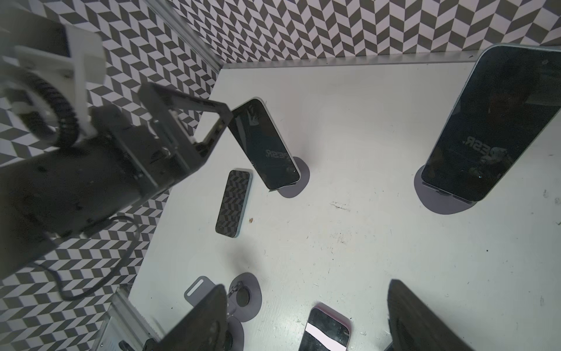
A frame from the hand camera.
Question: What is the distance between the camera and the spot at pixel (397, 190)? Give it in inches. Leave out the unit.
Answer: 13.0

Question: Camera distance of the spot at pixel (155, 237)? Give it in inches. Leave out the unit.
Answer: 22.1

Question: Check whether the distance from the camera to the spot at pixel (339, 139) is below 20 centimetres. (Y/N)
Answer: N

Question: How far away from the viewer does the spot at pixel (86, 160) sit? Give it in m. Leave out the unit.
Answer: 0.143

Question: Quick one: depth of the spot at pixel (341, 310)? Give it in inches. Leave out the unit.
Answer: 12.6

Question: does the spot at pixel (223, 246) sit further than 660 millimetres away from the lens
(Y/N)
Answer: N

